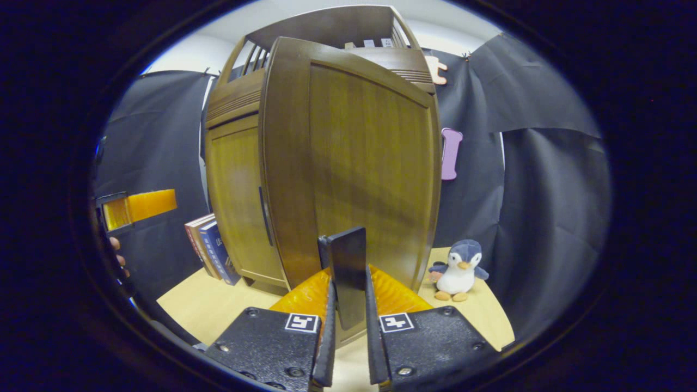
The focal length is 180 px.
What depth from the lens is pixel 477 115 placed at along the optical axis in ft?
2.26

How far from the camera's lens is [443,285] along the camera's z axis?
17.57 inches

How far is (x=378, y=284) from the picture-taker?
0.11 meters

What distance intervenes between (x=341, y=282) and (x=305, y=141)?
12.9 centimetres

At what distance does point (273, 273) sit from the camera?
43.6 centimetres

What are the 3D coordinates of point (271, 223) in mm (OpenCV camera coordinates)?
(-63, 21, 129)

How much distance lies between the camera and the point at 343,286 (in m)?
0.12

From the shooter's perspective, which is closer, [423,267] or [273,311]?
[273,311]

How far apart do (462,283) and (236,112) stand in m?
0.81

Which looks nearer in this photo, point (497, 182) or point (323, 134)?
point (323, 134)

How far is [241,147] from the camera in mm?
319

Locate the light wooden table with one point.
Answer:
[201,311]

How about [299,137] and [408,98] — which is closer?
[299,137]

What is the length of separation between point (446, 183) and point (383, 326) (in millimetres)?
989

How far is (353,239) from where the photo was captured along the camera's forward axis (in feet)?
0.39

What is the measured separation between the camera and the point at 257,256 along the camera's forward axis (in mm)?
420

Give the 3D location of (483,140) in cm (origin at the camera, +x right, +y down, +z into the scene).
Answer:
(76.7, -38.6, 72.1)

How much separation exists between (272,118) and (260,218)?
32.0 centimetres
